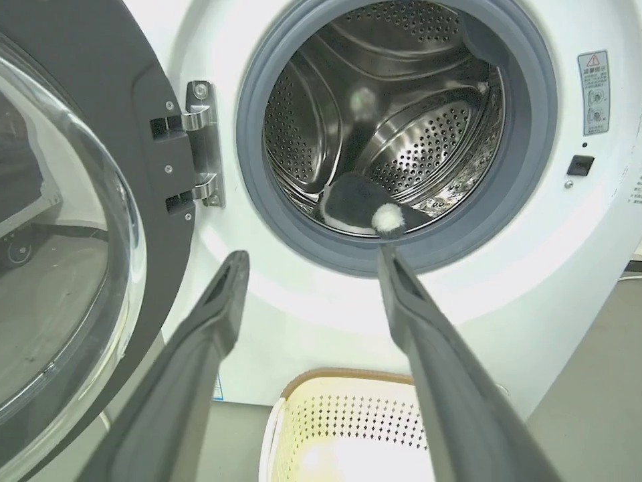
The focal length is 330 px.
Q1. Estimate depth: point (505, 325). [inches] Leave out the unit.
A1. 17.5

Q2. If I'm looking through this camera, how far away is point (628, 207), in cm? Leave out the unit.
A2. 35.3

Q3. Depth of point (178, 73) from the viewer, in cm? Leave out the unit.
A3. 31.8

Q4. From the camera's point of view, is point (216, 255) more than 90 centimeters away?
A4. no

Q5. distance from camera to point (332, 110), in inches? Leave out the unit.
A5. 26.8

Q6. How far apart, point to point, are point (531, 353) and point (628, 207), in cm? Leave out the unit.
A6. 23.1

